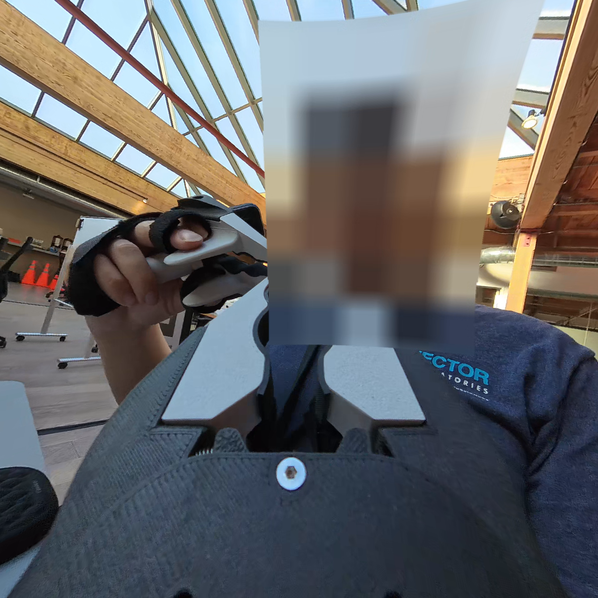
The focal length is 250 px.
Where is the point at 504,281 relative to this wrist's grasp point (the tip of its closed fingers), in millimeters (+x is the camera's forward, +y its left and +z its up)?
(3888, -3303, 269)

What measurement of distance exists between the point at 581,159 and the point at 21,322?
698.5cm

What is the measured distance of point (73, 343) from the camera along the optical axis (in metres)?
2.993

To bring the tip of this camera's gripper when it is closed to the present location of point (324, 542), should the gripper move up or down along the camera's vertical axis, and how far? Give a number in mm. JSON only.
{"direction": "down", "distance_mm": 55}

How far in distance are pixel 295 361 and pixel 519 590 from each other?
0.272m

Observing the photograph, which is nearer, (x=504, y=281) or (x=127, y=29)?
(x=504, y=281)

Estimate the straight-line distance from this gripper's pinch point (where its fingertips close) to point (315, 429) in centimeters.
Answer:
16.3

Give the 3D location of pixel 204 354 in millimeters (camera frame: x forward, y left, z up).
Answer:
(83, 31, -18)

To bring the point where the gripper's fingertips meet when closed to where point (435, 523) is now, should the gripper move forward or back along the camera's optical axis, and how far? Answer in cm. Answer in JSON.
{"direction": "back", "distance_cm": 10.9}

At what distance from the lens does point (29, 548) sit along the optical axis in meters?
0.240

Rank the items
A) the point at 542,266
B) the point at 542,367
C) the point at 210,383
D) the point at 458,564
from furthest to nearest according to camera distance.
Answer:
the point at 542,266 > the point at 542,367 > the point at 210,383 > the point at 458,564

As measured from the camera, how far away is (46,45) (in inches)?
114.84

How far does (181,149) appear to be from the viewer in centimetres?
427.3

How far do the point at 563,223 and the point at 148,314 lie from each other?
539.1 cm

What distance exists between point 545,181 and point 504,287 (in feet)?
6.678

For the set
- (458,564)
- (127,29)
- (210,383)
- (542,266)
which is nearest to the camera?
(458,564)

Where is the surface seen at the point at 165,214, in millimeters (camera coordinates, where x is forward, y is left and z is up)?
(186, 99, 63)

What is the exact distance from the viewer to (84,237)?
108.70 inches

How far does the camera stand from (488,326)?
275 millimetres

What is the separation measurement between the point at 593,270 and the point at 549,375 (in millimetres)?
5154

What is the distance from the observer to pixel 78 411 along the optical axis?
1.687 meters

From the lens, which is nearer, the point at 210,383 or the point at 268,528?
the point at 268,528

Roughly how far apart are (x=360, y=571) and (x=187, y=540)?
0.093ft

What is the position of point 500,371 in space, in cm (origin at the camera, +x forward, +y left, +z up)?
(23.5, -18.9, -6.8)

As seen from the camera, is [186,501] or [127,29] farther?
[127,29]

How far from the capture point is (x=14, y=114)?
4697 mm

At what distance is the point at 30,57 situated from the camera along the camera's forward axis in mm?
2841
